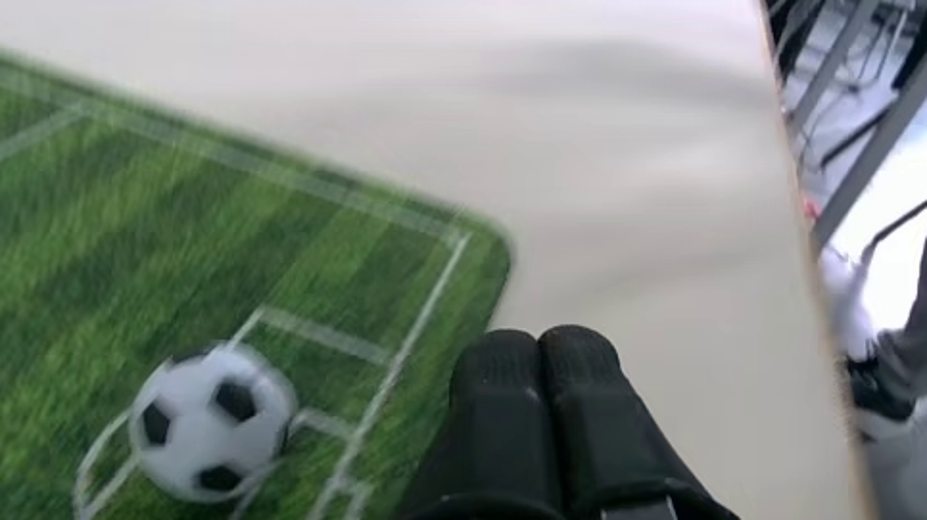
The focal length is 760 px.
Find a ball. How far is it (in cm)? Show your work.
Location: (213, 421)
Endpoints: (153, 478), (268, 363)
Apparent size = √((268 - 153)² + (478 - 363)²) = 163 px
Physical size ≈ 2.5 cm
Distance from the camera = focal length · physical size / apparent size = 760 · 2.5 / 163 = 11.7 cm
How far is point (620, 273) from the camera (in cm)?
20.8
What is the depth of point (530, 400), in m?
0.080
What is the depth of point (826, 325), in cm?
21.3
